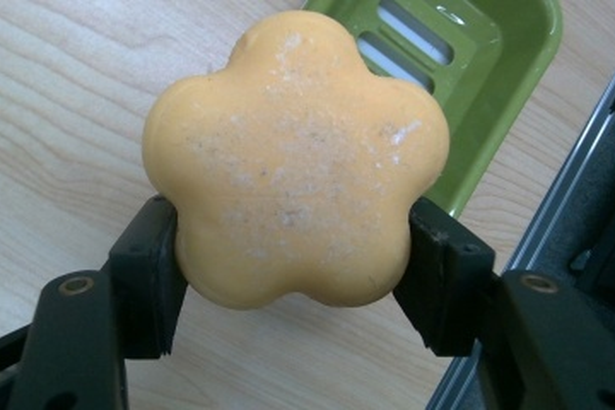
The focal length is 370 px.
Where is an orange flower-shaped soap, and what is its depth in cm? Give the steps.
Pixel: (296, 142)
Edges: (175, 84), (406, 265)
Apparent size = √((406 − 175)² + (265 − 84)²) = 293 px
Real size ≈ 6.0 cm
Distance = focal length × real size ÷ apparent size = 370 × 6.0 ÷ 293 = 7.6 cm
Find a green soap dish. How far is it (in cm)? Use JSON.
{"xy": [472, 46], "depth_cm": 17.0}
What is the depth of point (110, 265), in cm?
6.9
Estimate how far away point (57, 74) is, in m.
0.151
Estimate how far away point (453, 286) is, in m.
0.071
